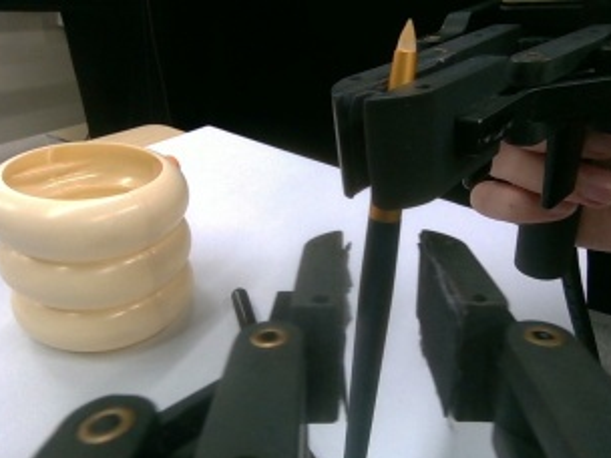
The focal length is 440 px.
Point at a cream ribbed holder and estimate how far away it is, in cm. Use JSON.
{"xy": [83, 201], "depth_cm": 20.6}
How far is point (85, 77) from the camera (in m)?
1.224
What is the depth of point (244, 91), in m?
1.121
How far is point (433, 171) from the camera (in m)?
0.082
